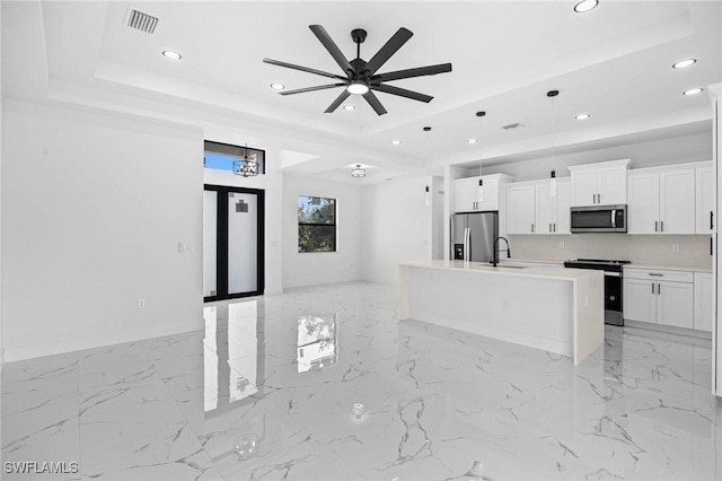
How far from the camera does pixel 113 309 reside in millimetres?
4336

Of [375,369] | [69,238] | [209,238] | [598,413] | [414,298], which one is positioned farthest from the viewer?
[209,238]

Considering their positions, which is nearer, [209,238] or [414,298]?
[414,298]

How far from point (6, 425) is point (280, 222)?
18.9 feet

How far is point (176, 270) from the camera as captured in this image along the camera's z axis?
15.6 feet

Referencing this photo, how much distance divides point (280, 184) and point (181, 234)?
342cm

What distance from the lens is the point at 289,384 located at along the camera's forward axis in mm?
3123

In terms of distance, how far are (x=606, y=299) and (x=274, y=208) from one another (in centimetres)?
614

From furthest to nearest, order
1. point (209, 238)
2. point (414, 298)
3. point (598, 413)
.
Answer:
point (209, 238) > point (414, 298) > point (598, 413)

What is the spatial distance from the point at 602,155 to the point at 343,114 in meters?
4.06

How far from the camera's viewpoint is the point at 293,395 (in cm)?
290

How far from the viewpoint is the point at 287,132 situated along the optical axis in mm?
5117

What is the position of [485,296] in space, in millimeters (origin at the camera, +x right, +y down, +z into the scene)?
(1562, 700, 4621)

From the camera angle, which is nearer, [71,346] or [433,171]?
[71,346]

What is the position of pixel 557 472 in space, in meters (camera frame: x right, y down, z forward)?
(1.05, 1.24, 1.97)

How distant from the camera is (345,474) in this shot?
197 centimetres

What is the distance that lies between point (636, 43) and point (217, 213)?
6.66m

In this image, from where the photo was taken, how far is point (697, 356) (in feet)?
12.6

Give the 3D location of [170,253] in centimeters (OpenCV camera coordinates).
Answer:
(-243, 17, 472)

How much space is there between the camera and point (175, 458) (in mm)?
2100

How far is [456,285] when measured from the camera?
494cm

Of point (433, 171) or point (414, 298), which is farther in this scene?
point (433, 171)

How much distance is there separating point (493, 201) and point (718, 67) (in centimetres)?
339
